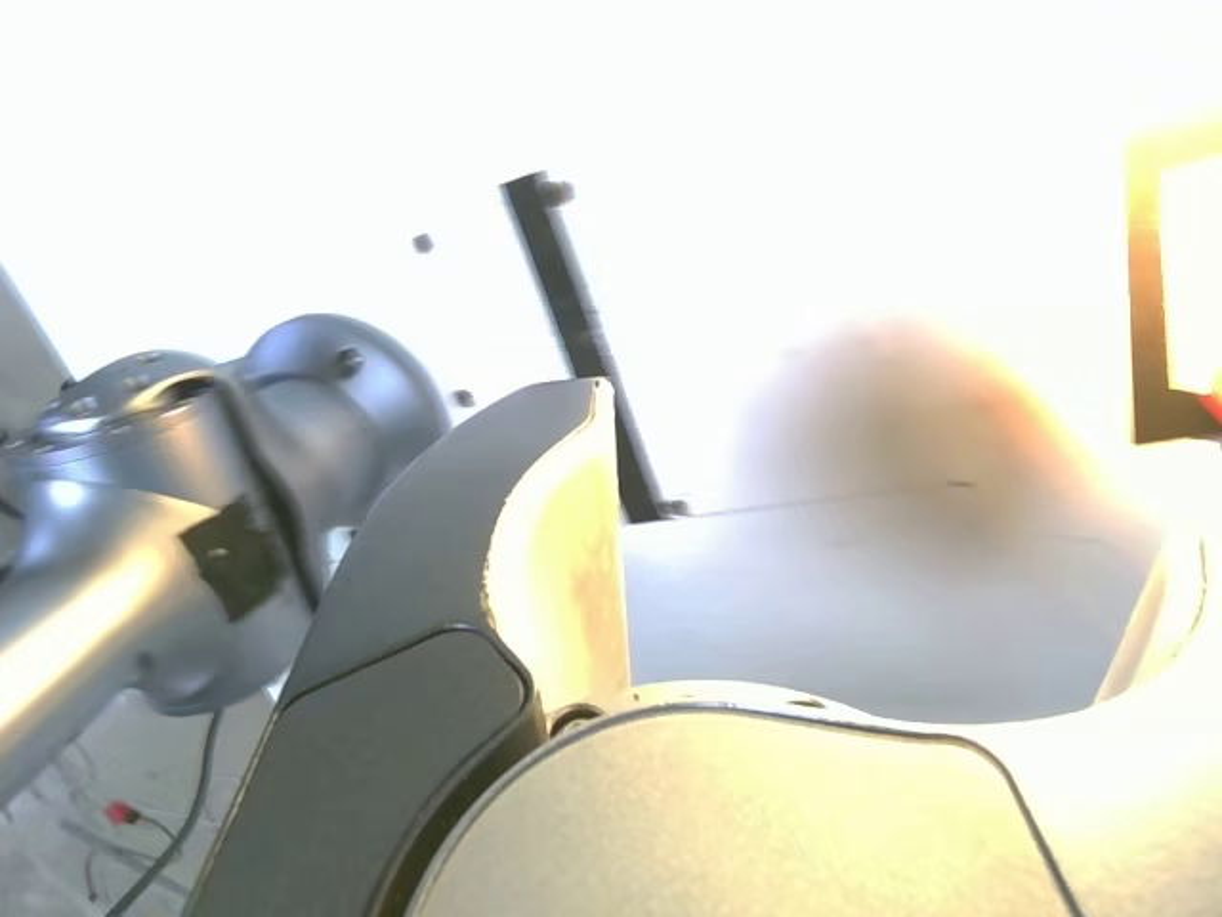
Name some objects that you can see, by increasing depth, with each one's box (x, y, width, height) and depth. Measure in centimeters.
1. black metal bar: [1127, 124, 95, 319]; 24.7 cm
2. black metal bar: [502, 174, 161, 349]; 28.9 cm

